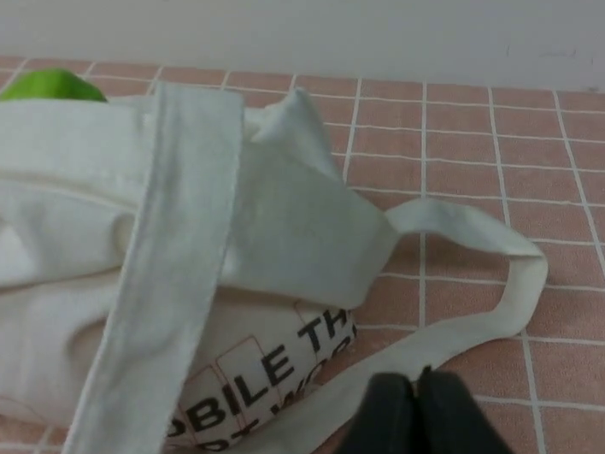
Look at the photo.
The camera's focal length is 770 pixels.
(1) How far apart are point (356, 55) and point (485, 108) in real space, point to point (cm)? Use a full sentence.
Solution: Measured in 3D, the distance from point (356, 55) to point (485, 108) is 10.2 centimetres.
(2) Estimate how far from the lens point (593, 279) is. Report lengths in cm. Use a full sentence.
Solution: The distance between the camera and point (593, 279) comes out to 38.4 centimetres.
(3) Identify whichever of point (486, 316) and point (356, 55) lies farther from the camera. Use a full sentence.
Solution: Comparing point (356, 55) and point (486, 316), the more distant object is point (356, 55).
